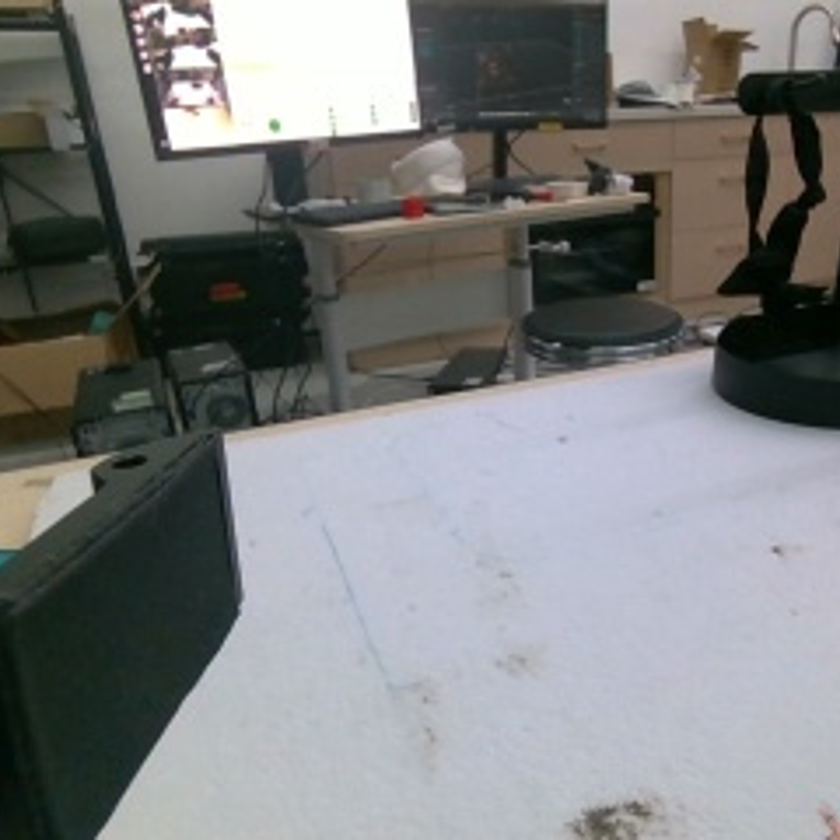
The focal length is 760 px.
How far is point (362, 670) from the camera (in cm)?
26.2
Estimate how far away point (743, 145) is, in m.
2.998
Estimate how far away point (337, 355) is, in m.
1.886
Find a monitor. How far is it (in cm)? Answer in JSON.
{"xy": [267, 75], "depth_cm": 158.1}
